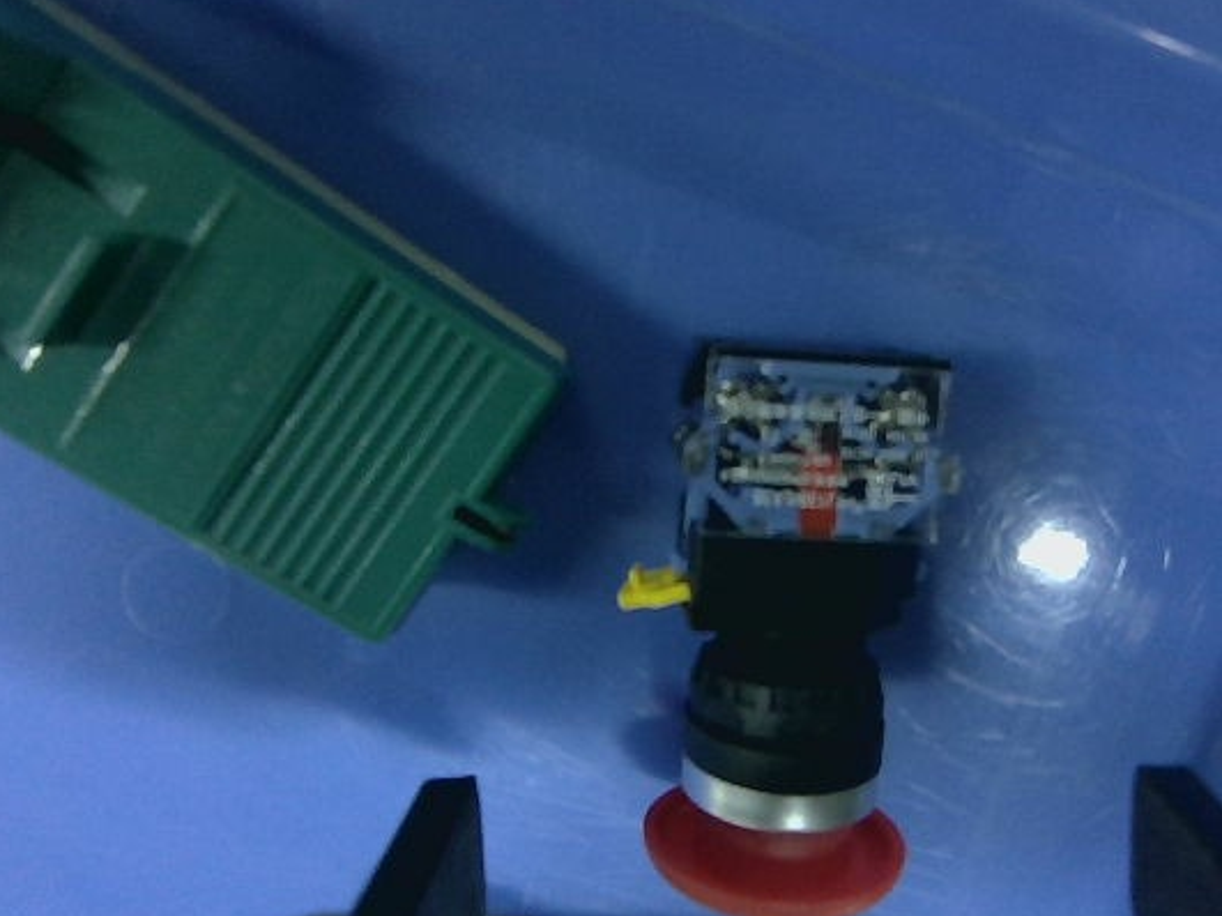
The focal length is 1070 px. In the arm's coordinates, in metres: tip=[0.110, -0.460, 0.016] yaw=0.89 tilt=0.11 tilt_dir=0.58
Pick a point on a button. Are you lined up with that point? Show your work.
Button: at (799, 617)
Where the gripper would land: (797, 796)
Offset right in the image ≈ -0.001 m
Offset up in the image ≈ 0.031 m
Image right, in the arm's axes = (cos(yaw), sin(yaw)) = (cos(0.89), sin(0.89)) = (0.629, 0.777)
Image up, in the arm's axes = (-sin(yaw), cos(yaw)) = (-0.777, 0.629)
Move = offset right · image right + offset up · image up = -0.001 · (0.629, 0.777) + 0.031 · (-0.777, 0.629) = (-0.025, 0.019) m
New position = tip + move = (0.110, -0.460) + (-0.025, 0.019) = (0.085, -0.441) m
Distance to move = √((-0.025)² + 0.019²) = 0.031 m
Lined up (within 0.02 m)? 0.031 ≥ 0.02, so no
